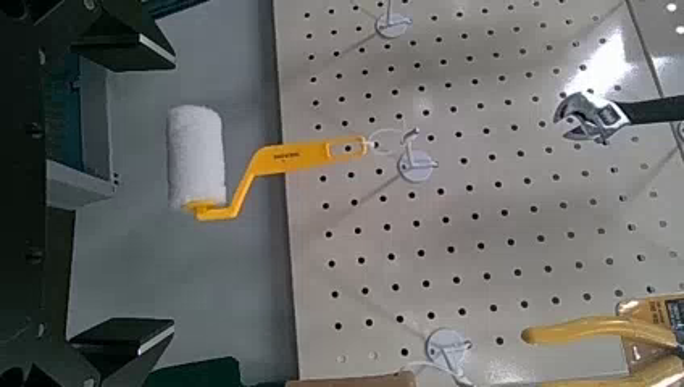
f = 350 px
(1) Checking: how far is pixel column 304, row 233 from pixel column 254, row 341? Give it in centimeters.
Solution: Roughly 12.6 centimetres.
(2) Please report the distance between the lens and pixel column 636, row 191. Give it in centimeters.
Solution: Roughly 34.2 centimetres.
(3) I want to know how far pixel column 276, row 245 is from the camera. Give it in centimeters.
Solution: Roughly 38.2 centimetres.
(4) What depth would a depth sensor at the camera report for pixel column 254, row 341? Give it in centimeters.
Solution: Roughly 36.2 centimetres.
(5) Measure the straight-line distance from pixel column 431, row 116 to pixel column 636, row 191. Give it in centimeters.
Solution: Roughly 21.4 centimetres.
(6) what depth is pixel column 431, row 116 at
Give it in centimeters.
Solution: Roughly 37.1 centimetres.
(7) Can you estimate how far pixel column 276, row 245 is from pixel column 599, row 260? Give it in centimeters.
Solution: Roughly 32.0 centimetres.
